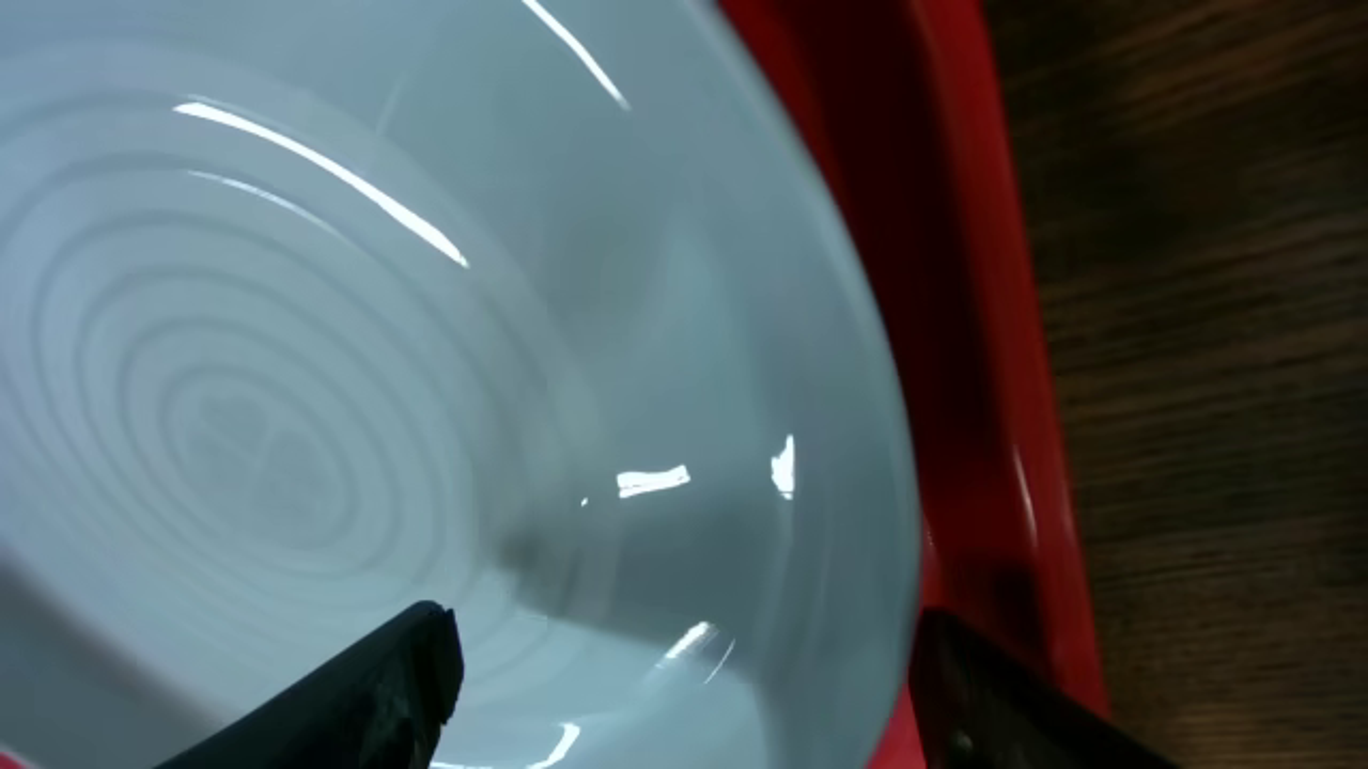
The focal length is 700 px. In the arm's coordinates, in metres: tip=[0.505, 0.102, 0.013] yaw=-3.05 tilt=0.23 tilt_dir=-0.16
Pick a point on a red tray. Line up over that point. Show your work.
Red tray: pixel (877, 65)
Where the gripper would land: (691, 591)
Gap right in the picture ≈ 0.019 m
Gap up in the picture ≈ 0.073 m
Picture right, in the arm's axes = (cos(yaw), sin(yaw)) = (cos(-3.05), sin(-3.05)) = (-0.996, -0.091)
Picture up, in the arm's axes = (-sin(yaw), cos(yaw)) = (0.091, -0.996)
Move = gap right × picture right + gap up × picture up = 0.019 × (-0.996, -0.091) + 0.073 × (0.091, -0.996) = (-0.012, -0.074) m
New position = tip + move = (0.505, 0.102) + (-0.012, -0.074) = (0.493, 0.028) m
Length of the move = √((-0.012)² + (-0.074)²) = 0.075 m
Already lined up (within 0.02 m)? 0.075 ≥ 0.02, so no
